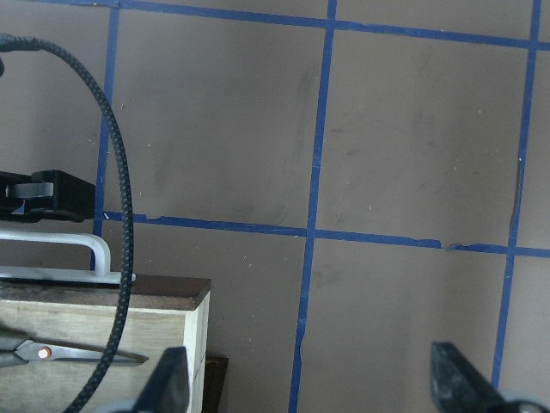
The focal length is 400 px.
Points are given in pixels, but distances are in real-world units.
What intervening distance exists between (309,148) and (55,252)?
0.315 m

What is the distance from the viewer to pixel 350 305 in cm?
46.6

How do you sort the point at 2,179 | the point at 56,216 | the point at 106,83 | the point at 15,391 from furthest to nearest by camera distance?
the point at 106,83 → the point at 15,391 → the point at 56,216 → the point at 2,179

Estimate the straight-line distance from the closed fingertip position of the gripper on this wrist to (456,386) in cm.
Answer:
5.7

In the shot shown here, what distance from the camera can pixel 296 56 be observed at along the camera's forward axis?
450mm

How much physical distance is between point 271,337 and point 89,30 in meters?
0.405

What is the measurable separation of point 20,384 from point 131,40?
359 mm

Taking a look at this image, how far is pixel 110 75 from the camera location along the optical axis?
0.447m

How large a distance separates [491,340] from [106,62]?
0.551 metres

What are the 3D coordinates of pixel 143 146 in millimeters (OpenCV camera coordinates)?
(-150, -70, 452)

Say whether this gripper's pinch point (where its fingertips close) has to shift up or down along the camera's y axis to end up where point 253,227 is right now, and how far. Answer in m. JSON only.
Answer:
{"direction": "up", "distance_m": 0.035}

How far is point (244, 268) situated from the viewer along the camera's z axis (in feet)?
1.515

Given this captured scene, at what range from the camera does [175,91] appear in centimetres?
45.0

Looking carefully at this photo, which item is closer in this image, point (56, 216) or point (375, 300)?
point (56, 216)

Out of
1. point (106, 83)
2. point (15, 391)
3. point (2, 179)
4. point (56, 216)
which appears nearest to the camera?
point (2, 179)

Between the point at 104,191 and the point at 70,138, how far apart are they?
0.230 ft

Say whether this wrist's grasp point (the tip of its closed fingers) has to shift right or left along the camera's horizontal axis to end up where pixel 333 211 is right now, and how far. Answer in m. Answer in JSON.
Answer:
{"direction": "right", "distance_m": 0.054}

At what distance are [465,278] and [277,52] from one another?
34.0 centimetres

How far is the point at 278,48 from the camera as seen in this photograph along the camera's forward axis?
1.475 ft

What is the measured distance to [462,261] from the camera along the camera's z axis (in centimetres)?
46.7

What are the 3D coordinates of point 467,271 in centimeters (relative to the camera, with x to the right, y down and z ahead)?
(22.5, 7.4, 46.8)

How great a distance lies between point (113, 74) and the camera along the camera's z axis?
447 mm

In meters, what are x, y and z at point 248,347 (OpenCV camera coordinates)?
(-0.032, 0.162, 0.466)

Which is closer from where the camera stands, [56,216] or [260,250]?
[56,216]

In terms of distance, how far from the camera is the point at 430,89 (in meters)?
0.455

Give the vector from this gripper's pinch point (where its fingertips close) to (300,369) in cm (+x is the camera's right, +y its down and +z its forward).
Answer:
(1.6, 13.2, 30.9)

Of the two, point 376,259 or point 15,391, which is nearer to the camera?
point 15,391
